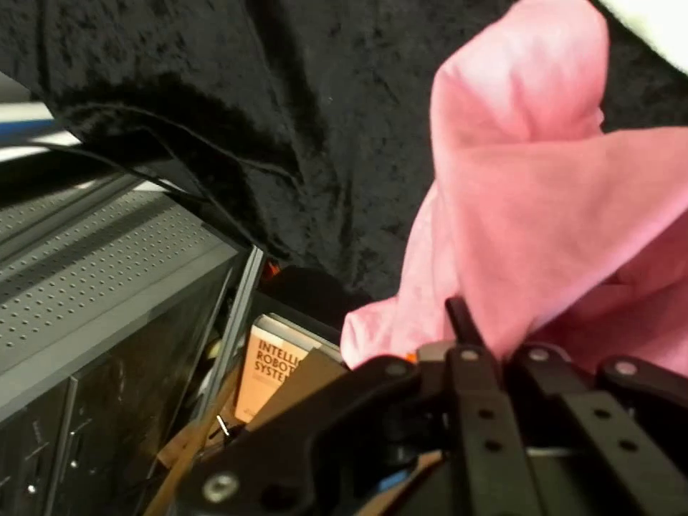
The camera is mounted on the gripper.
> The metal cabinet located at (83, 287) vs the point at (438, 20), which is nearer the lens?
The point at (438, 20) sits closer.
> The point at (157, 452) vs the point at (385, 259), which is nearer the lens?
The point at (385, 259) sits closer.
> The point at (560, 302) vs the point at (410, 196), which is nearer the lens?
The point at (560, 302) sits closer.
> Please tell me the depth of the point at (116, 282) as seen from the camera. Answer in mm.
Maybe 1208 millimeters.
